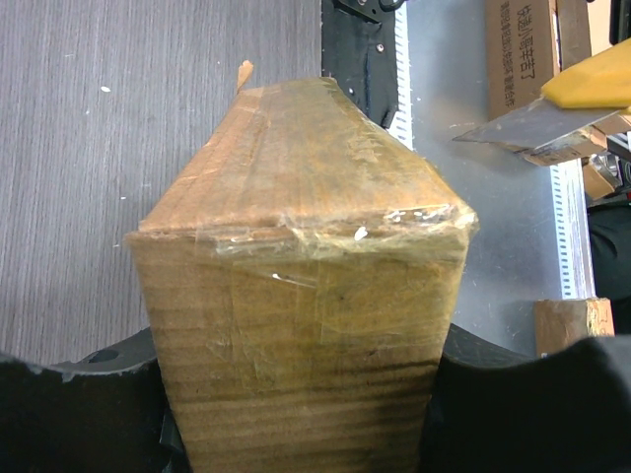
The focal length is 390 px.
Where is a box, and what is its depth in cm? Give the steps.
Location: (299, 256)
Opposite edges: (140, 276), (461, 274)
Size in pixels = sqrt((461 - 140)**2 + (276 - 274)**2) = 321 px
Real size ~ 5.0 cm
Distance from the camera = focal length * real size / size in pixels = 390 * 5.0 / 321 = 6.1 cm
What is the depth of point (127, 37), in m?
0.292
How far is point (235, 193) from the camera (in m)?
0.065
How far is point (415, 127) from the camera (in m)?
0.465
